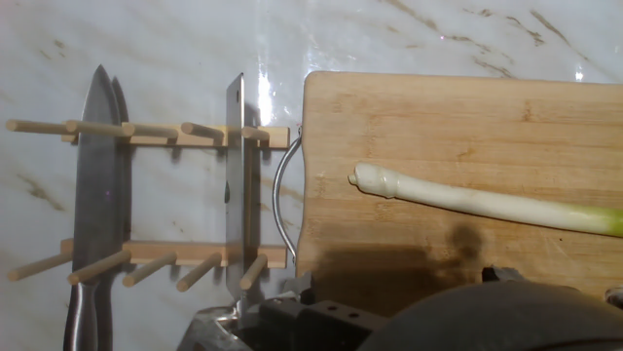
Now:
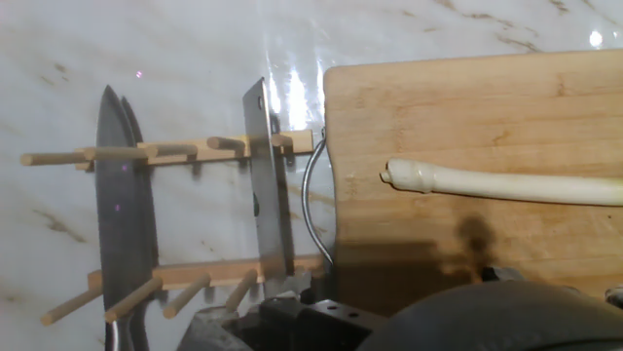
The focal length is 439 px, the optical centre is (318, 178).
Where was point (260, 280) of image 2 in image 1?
[224, 264]
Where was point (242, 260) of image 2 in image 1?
[209, 244]
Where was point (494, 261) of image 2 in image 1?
[447, 270]
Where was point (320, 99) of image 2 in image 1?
[300, 100]
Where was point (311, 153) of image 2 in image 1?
[286, 150]
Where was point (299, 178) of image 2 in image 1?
[272, 172]
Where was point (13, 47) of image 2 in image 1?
[15, 18]
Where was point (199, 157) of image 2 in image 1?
[178, 141]
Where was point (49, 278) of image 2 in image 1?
[24, 241]
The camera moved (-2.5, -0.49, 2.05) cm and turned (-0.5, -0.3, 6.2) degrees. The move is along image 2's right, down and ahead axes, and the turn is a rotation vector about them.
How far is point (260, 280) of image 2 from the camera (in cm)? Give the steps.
Match in image 1: (224, 264)
Lens distortion: small
Corrected for the turn = (224, 264) rotated by (0.5, 0.3, -6.2) degrees = (236, 269)
Disparity in x = 236 - 260 = -24 px
Pixels from centre = 236 - 318 = -82 px
Depth = (focal length * move right - pixels from centre * move ahead) / disparity = (439 * (-2.5) - (-82) * 2.05) / (-24) = (-1097.5 - (-168.1)) / (-24) = -929.4 / (-24) = 38.7 cm
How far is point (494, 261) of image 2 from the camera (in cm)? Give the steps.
Match in image 1: (447, 270)
Lens distortion: small
Corrected for the turn = (447, 270) rotated by (0.5, 0.3, -6.2) degrees = (458, 252)
Disparity in x = 458 - 494 = -36 px
Pixels from centre = 458 - 318 = 140 px
Depth = (focal length * move right - pixels from centre * move ahead) / disparity = (439 * (-2.5) - 140 * 2.05) / (-36) = (-1097.5 - 287) / (-36) = -1384.5 / (-36) = 38.5 cm
